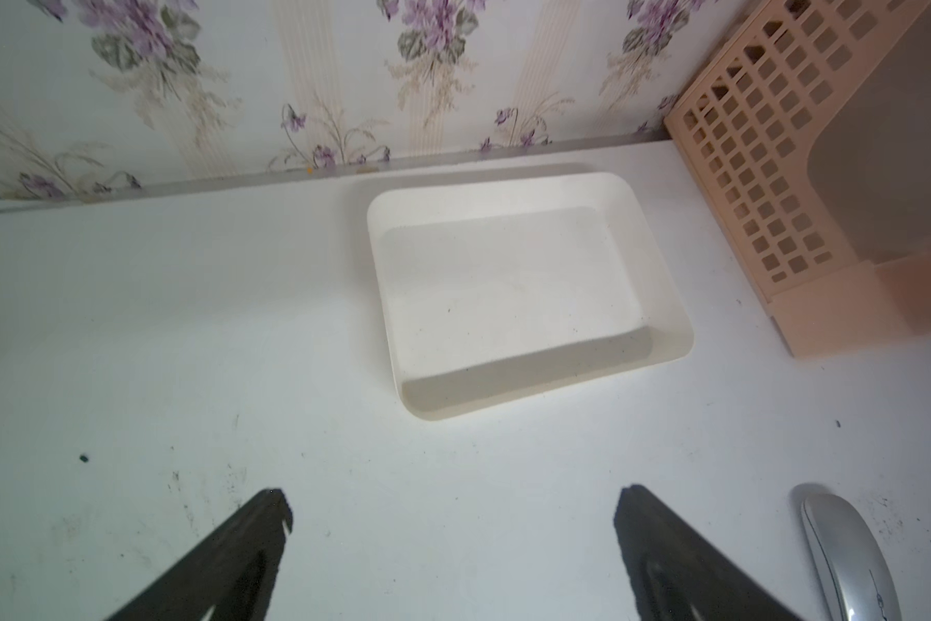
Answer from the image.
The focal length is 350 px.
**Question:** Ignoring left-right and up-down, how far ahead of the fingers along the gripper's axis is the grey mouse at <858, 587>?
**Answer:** About 10.3 cm.

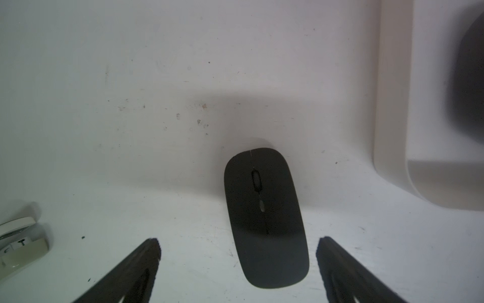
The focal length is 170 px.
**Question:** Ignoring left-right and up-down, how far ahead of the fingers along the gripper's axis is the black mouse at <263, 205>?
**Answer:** About 4.0 cm.

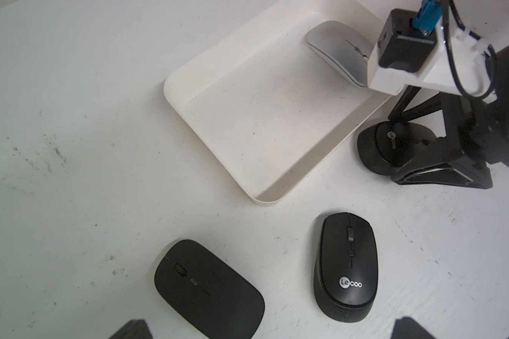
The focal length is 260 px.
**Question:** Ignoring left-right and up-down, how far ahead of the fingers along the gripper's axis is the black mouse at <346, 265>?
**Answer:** About 12.2 cm.

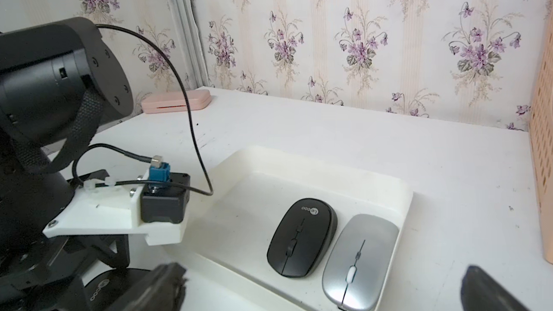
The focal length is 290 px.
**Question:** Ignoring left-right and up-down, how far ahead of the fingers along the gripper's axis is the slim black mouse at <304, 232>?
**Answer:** About 16.7 cm.

